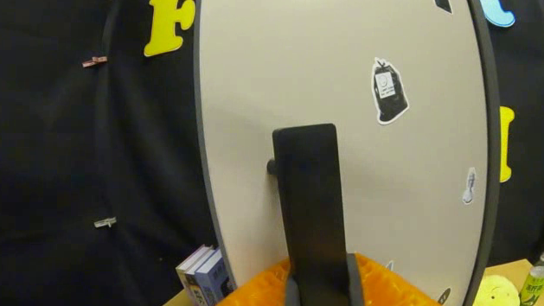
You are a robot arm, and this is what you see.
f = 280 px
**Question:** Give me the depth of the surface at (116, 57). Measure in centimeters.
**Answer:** 88.2 centimeters.

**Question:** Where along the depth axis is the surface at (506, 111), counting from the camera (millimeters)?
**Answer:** 753 millimeters.

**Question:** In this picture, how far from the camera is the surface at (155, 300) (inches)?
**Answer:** 35.8 inches.

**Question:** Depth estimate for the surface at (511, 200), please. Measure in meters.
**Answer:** 0.804 meters.

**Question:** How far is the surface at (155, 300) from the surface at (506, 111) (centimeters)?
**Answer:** 156.7 centimeters.

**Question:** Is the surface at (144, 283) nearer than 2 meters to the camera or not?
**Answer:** Yes.

